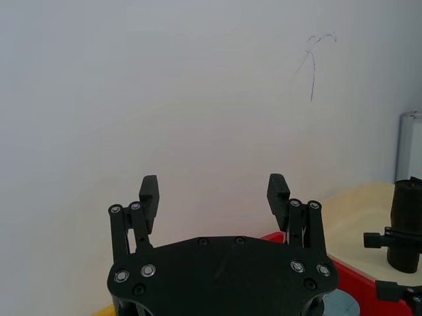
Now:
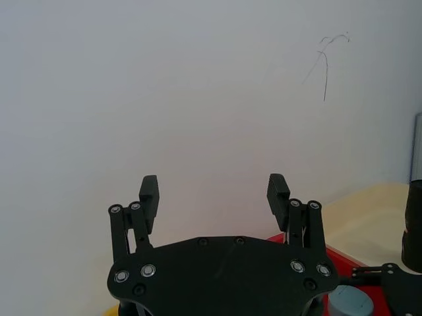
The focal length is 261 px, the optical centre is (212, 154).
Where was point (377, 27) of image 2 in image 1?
[363, 28]
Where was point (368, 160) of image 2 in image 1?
[355, 160]
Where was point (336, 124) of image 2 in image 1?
[323, 124]
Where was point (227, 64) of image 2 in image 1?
[213, 62]
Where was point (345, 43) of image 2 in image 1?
[332, 43]
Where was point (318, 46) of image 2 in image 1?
[305, 45]
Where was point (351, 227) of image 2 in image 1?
[337, 227]
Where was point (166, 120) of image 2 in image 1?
[148, 119]
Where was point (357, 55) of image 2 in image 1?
[344, 55]
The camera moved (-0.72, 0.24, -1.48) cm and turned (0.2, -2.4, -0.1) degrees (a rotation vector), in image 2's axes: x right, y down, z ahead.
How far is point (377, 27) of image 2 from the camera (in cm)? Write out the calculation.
Same point in image 1: (363, 28)
Lens distortion: small
Corrected for the turn = (363, 28) rotated by (-0.2, 2.4, 0.1) degrees = (378, 26)
Shift in x = 378 - 377 = 1 px, too small to triangulate
Estimated depth ≈ 60.3 cm
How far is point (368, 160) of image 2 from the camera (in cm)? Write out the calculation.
Same point in image 1: (355, 160)
Lens distortion: small
Corrected for the turn = (355, 160) rotated by (-0.2, 2.4, 0.1) degrees = (370, 161)
Shift in x = 370 - 368 = 2 px, too small to triangulate
Estimated depth ≈ 70.6 cm
